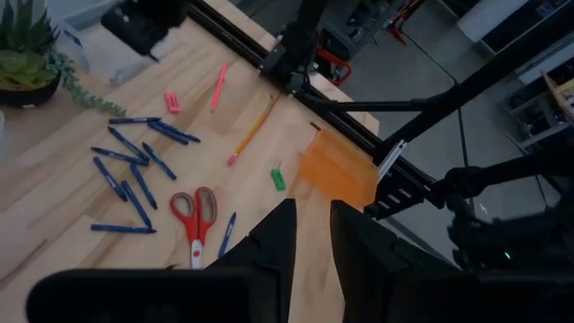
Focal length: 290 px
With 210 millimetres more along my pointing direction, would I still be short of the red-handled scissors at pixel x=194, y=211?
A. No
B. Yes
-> B. Yes
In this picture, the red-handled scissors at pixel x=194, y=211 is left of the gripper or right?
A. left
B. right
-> A. left
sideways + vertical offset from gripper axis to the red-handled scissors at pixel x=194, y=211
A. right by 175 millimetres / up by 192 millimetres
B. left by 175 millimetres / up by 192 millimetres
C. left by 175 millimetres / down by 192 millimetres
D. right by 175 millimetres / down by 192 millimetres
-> C. left by 175 millimetres / down by 192 millimetres
